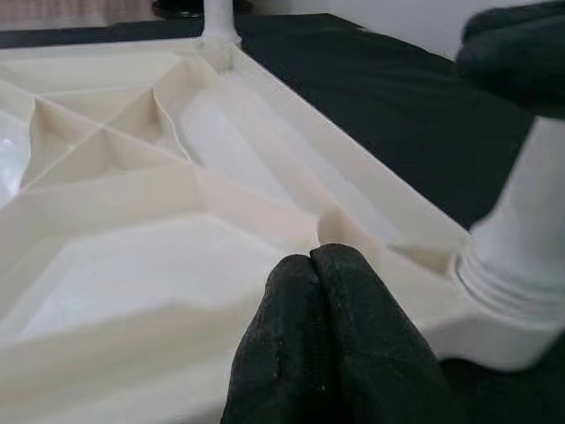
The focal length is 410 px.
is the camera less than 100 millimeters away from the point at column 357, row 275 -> Yep.
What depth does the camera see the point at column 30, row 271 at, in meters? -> 0.177 meters.
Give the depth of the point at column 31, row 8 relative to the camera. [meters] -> 0.900 meters.
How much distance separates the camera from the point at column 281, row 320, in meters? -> 0.067 meters.
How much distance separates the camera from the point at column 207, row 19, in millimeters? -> 398 millimeters.
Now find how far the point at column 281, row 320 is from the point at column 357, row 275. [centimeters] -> 1.9 centimeters.
